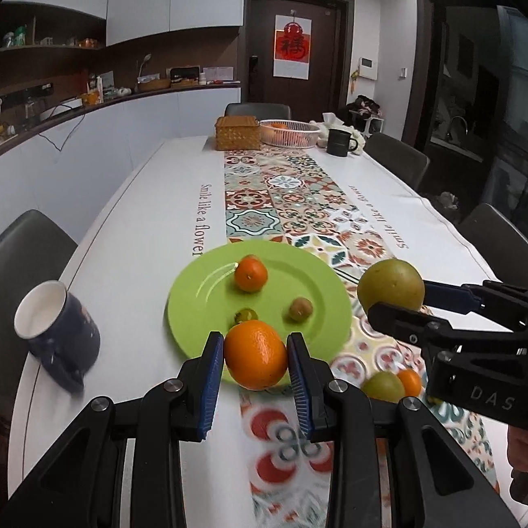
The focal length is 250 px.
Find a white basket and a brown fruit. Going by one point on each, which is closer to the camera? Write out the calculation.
White basket: at (289, 132), depth ≈ 79.3 cm
Brown fruit: at (301, 309), depth ≈ 27.2 cm
Depths: 27.2 < 79.3
Answer: brown fruit
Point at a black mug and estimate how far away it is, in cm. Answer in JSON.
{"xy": [339, 142], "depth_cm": 77.3}
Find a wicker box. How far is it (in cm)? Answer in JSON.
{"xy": [238, 132], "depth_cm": 74.5}
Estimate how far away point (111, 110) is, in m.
1.16
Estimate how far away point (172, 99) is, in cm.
140.7
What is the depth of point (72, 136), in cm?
83.2
